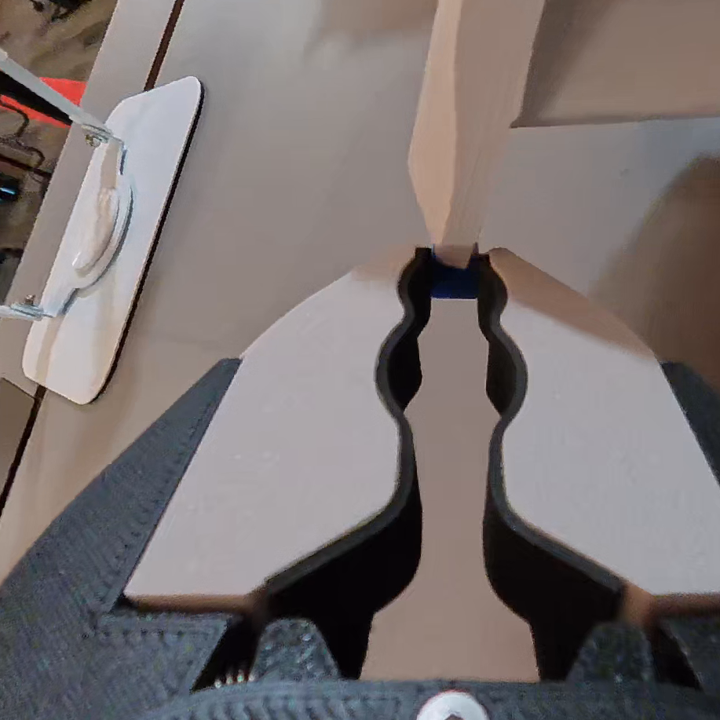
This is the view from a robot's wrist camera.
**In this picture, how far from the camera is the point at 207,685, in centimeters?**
approx. 6.3 cm

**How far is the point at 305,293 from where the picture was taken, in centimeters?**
approx. 28.7 cm

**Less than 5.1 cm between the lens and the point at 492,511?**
no

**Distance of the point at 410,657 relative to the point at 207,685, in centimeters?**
approx. 15.4 cm

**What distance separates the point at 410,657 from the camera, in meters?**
approx. 0.202 m

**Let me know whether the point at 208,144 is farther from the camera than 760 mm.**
no

